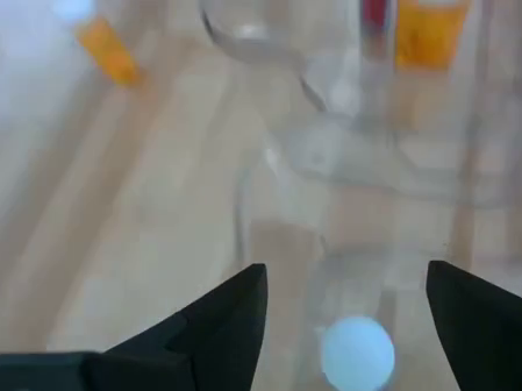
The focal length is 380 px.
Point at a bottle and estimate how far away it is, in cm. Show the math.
Location: (95, 35)
Endpoints: (87, 50), (113, 29)
Size in the image = sqrt((113 - 87)^2 + (50 - 29)^2) = 33 px
Physical size: about 2.3 cm
Depth = focal length * physical size / size in the image = 380 * 2.3 / 33 = 26.5 cm
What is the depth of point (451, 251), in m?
0.209
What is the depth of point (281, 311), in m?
0.207
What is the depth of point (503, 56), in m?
0.259
